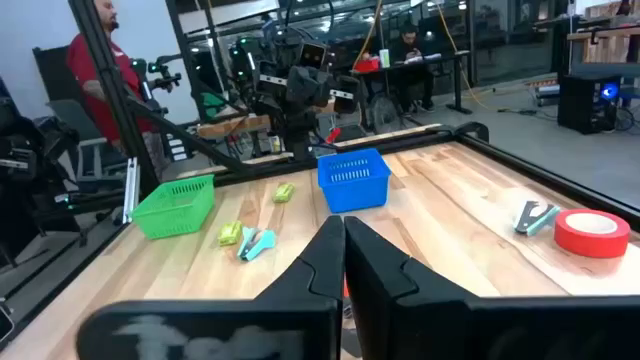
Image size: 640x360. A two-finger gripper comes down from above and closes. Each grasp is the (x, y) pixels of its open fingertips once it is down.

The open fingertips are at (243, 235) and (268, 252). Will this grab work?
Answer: Yes

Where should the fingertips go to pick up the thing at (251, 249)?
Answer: [[235, 248], [277, 247]]

